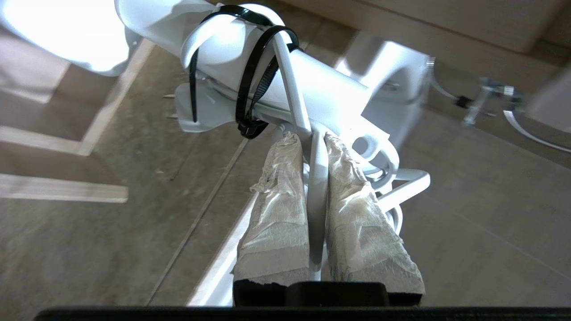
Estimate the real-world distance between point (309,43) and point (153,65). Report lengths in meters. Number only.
0.30
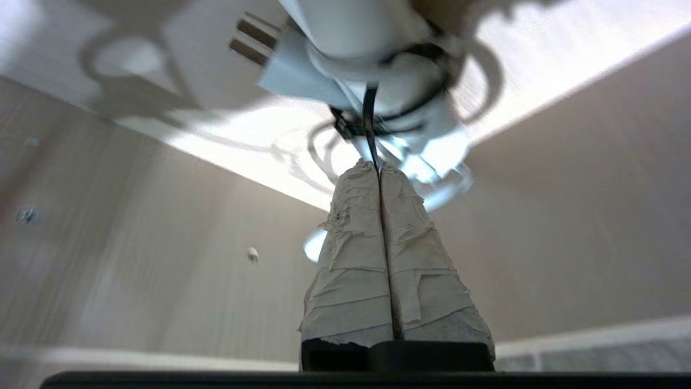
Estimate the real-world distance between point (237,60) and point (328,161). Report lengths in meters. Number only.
0.09
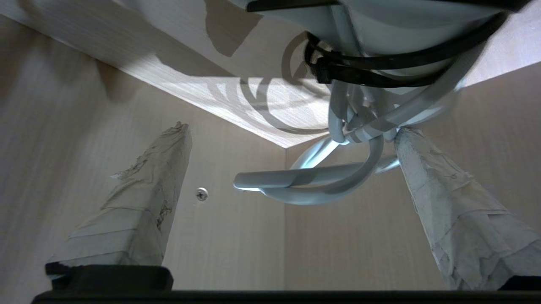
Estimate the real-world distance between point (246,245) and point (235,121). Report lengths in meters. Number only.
0.08
